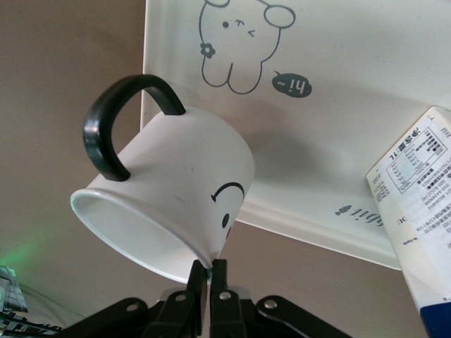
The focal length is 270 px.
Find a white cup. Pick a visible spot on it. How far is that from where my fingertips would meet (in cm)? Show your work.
Where the fingertips would meet: pixel (210, 275), depth ≈ 16.4 cm
White cup: pixel (165, 210), depth ≈ 13.3 cm
Ahead = object depth - fingertip depth = 13.3 - 16.4 = -3.1 cm
Right of the fingertips ≈ -2.0 cm
Down from the fingertips ≈ -4.3 cm
Straight-line distance = sqrt(ahead^2 + right^2 + down^2) = sqrt((-3.1)^2 + (-2.0)^2 + (-4.3)^2) = 5.7 cm
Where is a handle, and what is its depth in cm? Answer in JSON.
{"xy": [102, 114], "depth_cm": 11.7}
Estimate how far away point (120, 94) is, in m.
0.125
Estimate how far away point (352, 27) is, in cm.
16.2
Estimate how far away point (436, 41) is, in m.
0.158
